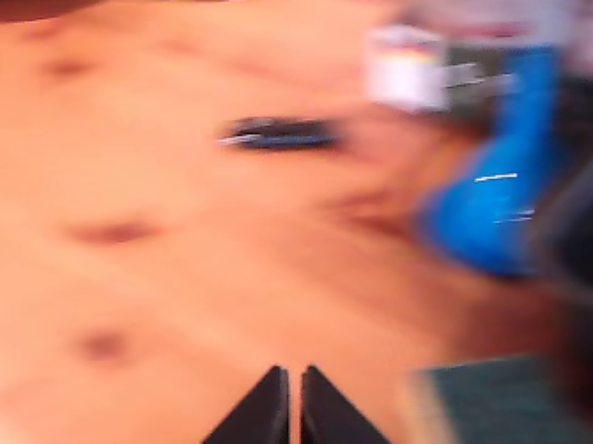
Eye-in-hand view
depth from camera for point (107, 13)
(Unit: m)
Roughly 0.712 m.
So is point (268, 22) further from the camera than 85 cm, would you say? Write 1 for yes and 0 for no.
0
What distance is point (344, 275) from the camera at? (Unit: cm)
Roughly 40.9 cm.
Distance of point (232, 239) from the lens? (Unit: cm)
Roughly 44.4 cm.
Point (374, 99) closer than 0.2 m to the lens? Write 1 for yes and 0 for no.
0
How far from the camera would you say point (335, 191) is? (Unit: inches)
Roughly 18.3 in.
